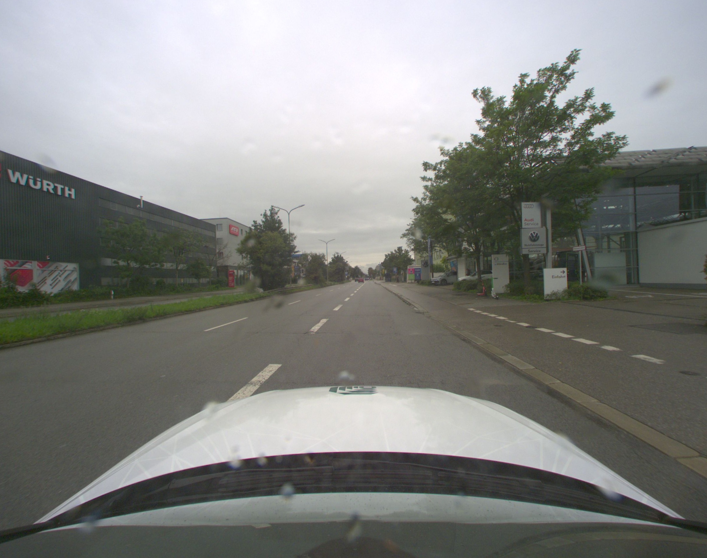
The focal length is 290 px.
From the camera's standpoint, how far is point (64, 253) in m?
27.6

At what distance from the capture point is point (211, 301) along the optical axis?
15433 mm

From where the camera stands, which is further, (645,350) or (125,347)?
(125,347)

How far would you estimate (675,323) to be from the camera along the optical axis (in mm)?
7093

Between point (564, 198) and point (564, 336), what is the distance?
9.87 metres

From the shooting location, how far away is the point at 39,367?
16.1ft

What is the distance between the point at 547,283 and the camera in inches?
537

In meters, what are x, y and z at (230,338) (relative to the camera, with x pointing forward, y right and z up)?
(7.33, -3.15, -1.50)

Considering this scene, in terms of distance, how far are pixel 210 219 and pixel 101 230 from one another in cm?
3444

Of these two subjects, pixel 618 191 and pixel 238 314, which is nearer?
pixel 238 314

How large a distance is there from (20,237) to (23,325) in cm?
2662

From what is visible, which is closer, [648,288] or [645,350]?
[645,350]

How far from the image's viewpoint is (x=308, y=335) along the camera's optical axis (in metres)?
7.62

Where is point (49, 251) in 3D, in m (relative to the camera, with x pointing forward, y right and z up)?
(26.23, -28.29, 2.56)

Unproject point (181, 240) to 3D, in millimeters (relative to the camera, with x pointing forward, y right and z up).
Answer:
(41678, -25243, 5564)

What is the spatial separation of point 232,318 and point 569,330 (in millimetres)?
10664

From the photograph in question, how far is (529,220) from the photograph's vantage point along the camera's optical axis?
1372cm

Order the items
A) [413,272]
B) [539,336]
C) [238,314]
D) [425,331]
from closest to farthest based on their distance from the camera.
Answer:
[539,336] < [425,331] < [238,314] < [413,272]

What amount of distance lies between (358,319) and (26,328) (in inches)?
357

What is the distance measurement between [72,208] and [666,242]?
4739 cm

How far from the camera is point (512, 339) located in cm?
672

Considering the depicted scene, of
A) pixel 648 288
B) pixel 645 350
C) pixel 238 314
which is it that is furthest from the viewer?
pixel 648 288

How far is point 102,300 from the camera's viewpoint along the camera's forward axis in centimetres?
2696
